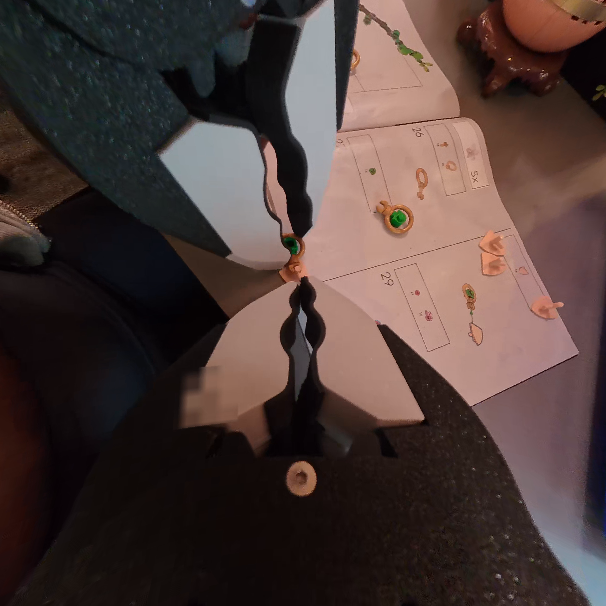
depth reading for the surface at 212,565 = 4 centimeters.
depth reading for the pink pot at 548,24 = 17 centimeters.
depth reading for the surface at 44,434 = 14 centimeters.
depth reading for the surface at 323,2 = 7 centimeters.
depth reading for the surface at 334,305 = 11 centimeters.
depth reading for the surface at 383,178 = 18 centimeters.
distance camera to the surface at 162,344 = 24 centimeters.
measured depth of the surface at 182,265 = 27 centimeters.
